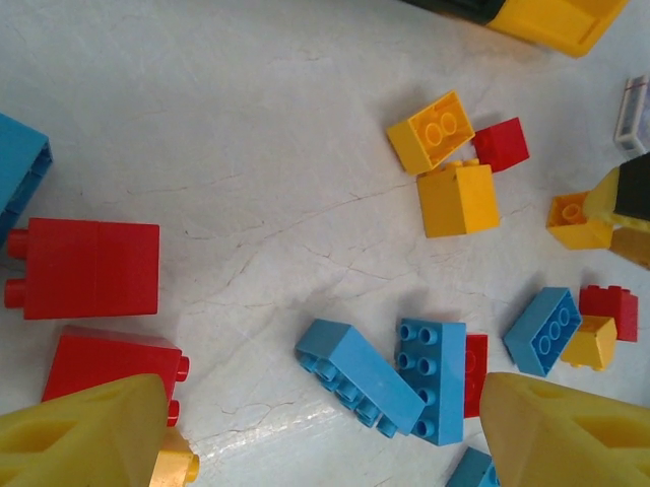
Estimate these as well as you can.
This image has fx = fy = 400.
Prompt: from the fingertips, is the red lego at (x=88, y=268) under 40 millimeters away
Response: No.

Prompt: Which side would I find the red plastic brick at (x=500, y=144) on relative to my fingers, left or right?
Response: right

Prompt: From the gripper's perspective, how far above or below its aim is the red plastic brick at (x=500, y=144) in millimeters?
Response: up: 15

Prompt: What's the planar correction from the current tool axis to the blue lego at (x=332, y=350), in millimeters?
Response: right: 5; down: 47

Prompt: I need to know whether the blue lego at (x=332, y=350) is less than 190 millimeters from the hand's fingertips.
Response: Yes.

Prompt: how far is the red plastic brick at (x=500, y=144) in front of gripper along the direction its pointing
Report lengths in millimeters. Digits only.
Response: 207

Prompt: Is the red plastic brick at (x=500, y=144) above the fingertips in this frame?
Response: Yes.

